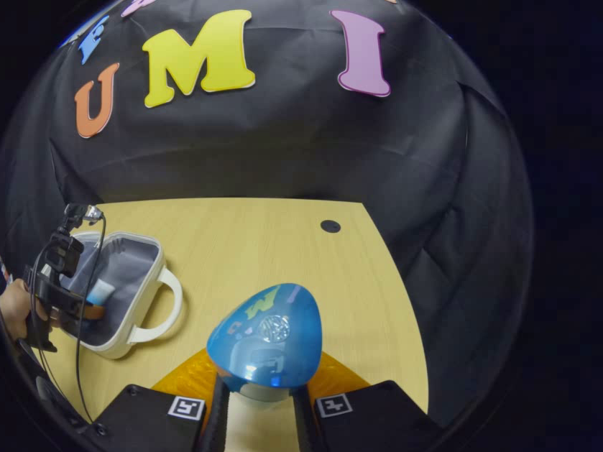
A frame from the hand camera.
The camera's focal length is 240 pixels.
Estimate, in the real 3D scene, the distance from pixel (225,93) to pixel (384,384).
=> Approximately 27 inches
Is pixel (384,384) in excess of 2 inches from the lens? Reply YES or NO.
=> YES
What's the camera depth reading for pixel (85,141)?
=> Approximately 19 inches
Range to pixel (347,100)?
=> Approximately 22 inches
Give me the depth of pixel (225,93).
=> Approximately 20 inches
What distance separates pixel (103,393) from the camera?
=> Approximately 6 inches
